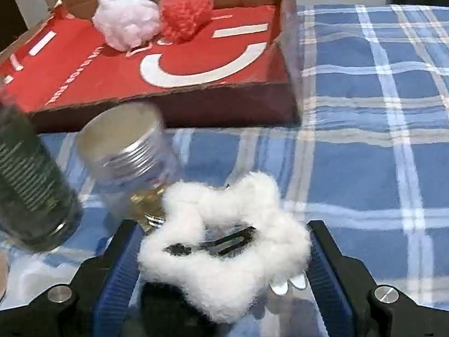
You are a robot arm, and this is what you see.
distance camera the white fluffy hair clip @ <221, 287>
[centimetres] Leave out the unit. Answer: 9.8
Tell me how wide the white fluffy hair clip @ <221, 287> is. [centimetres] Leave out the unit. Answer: 5.3
